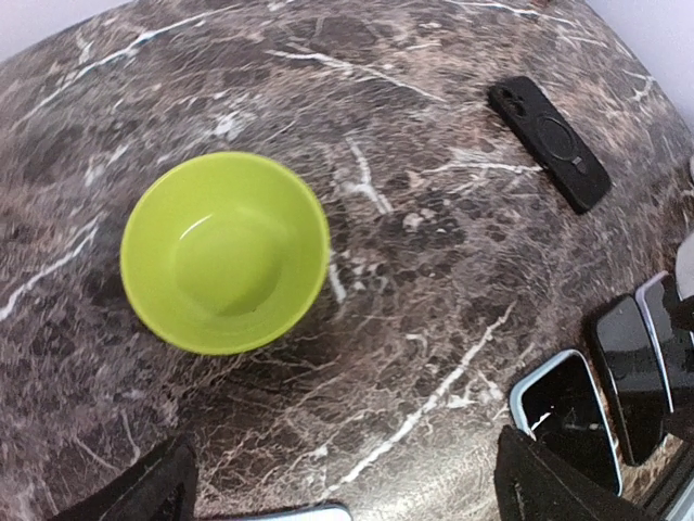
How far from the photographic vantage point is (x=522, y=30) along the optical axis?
1.254ft

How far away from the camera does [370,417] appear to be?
0.22 m

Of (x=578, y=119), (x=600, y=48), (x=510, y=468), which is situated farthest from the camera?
(x=600, y=48)

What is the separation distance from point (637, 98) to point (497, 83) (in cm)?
29.5

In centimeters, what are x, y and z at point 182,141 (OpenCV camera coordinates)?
(-11.9, -9.2, 26.0)

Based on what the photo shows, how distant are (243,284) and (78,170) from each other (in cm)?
17.2

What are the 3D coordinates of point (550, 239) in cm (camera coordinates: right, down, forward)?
(18.0, -1.9, 28.0)

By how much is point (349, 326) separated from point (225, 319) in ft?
0.26

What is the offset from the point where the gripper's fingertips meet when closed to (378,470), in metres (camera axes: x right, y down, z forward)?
(0.023, 0.077, 0.116)

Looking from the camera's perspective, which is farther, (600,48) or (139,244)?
(600,48)

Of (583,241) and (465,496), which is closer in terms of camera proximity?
(465,496)

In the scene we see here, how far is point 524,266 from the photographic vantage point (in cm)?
26.8

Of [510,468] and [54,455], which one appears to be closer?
[510,468]

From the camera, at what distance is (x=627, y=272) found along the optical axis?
0.935 ft

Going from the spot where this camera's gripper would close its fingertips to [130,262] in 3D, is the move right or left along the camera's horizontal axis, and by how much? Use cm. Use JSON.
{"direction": "left", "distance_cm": 11.4}

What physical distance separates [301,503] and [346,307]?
129 millimetres

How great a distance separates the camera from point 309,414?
0.21 metres

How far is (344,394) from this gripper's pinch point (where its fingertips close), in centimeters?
13.2

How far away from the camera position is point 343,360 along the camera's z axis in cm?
22.8

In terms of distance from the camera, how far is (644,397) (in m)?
0.24

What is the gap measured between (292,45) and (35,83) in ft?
0.89

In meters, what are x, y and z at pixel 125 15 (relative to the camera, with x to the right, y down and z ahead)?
(-0.234, -0.271, 0.301)

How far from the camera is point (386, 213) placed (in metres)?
0.26

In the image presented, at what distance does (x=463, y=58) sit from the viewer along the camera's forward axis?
0.34m

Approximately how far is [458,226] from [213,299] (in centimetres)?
18.1

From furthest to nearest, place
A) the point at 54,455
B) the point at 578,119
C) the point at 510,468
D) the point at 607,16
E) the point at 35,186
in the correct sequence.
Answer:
the point at 607,16
the point at 578,119
the point at 35,186
the point at 54,455
the point at 510,468

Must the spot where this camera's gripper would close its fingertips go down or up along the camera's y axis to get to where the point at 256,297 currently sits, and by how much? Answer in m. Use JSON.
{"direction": "up", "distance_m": 0.032}
